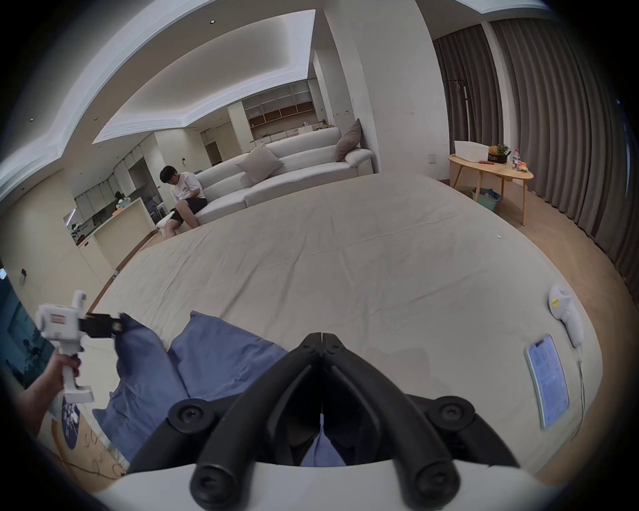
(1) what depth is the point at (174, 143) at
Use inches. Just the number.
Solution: 146.4
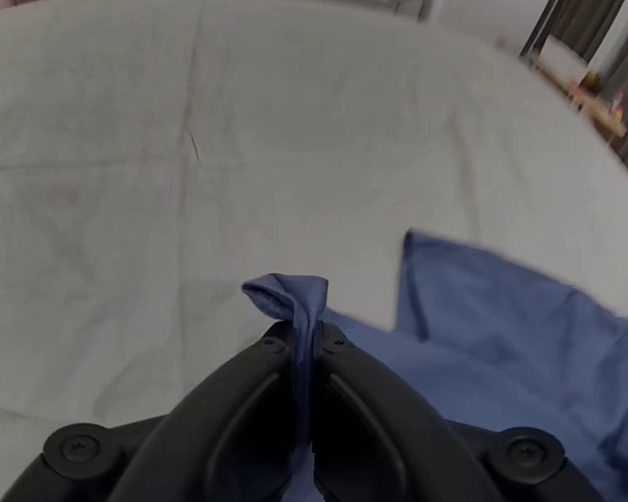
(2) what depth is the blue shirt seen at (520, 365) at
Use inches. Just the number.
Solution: 8.0
